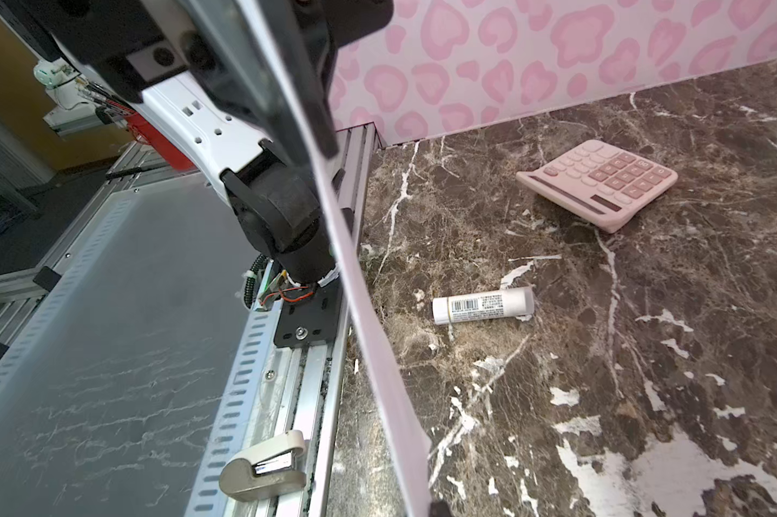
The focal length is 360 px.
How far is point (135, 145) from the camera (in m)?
0.849
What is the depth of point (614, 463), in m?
0.270
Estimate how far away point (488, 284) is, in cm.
39.0
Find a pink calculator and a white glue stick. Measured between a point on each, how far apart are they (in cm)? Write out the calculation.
Pink calculator: pixel (600, 182), depth ≈ 40.8 cm
White glue stick: pixel (500, 303), depth ≈ 34.5 cm
Difference across the image ≈ 17.7 cm
Depth difference = 40.8 - 34.5 = 6.3 cm
Distance = sqrt(difference across the image^2 + depth difference^2) = sqrt(17.7^2 + 6.3^2) = 18.8 cm
